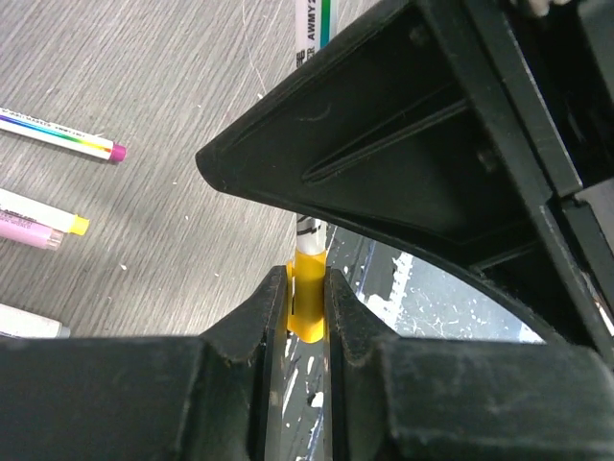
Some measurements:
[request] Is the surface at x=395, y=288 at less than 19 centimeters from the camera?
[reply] nope
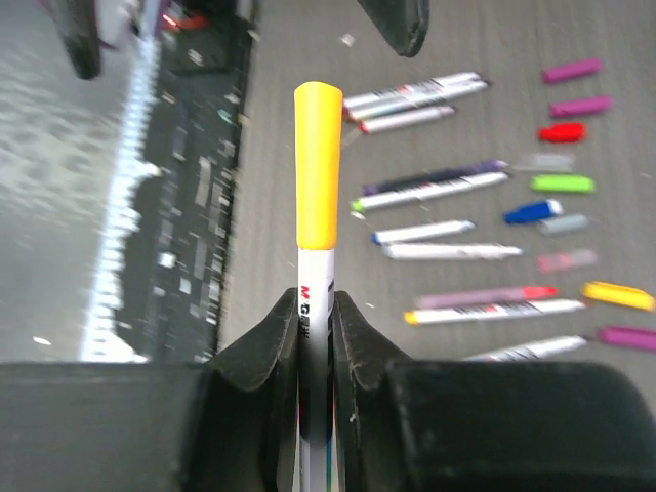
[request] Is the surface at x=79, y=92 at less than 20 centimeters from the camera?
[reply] nope
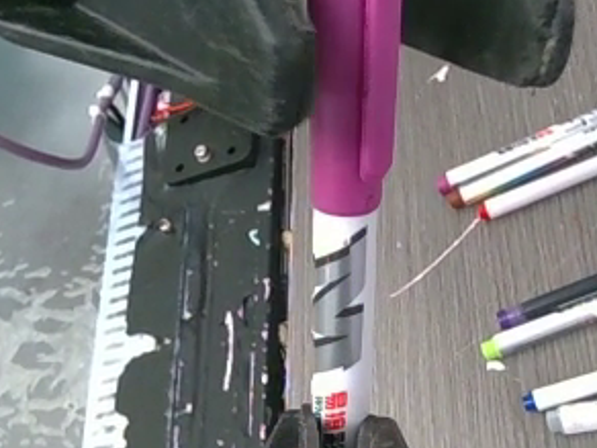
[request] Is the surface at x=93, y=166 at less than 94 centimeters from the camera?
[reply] yep
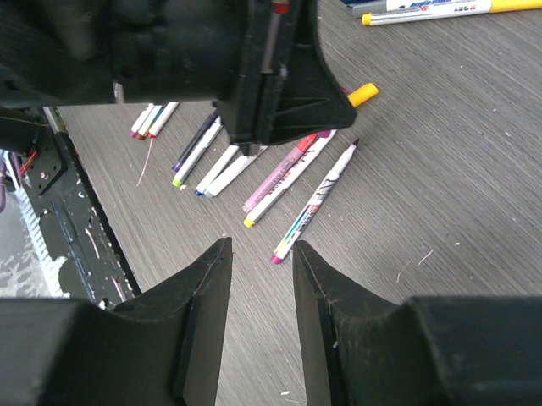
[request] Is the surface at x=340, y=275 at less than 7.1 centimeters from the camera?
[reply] nope
